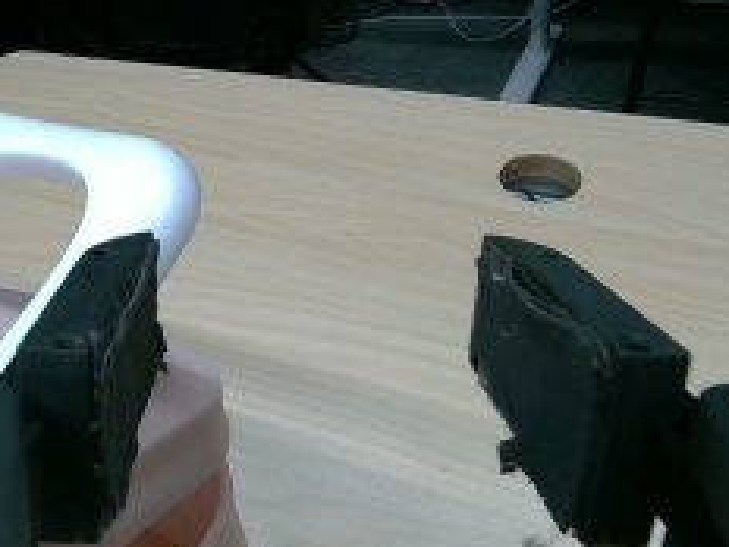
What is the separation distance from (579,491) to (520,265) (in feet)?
0.092

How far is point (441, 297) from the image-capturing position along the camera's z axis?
38.4 cm

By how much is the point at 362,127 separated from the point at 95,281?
446 mm

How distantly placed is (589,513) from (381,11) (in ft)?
6.917

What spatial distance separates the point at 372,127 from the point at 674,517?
45.2 cm

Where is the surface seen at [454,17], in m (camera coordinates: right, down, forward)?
(0.248, -0.724, 1.954)

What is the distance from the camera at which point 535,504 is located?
30.1 cm

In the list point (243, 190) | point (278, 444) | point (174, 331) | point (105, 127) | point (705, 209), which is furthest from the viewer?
point (105, 127)

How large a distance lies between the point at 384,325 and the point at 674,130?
25.0 cm

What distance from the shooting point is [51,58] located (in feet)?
2.085

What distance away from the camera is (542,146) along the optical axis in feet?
1.559

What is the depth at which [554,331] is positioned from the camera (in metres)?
0.082

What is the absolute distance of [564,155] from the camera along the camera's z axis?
466 millimetres

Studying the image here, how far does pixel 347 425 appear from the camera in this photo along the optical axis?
33.0 cm

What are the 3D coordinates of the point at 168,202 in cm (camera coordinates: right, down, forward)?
(-3.4, -1.2, 11.5)

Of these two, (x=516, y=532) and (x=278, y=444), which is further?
(x=278, y=444)

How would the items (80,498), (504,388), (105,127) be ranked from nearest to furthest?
1. (80,498)
2. (504,388)
3. (105,127)

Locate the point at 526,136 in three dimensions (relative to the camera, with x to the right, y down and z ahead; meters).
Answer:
(0.108, -0.094, 0.484)

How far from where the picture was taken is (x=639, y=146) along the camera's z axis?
1.535 ft

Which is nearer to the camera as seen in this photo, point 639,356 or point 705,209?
point 639,356

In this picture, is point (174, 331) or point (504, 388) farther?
point (174, 331)

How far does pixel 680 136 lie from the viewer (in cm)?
47.2
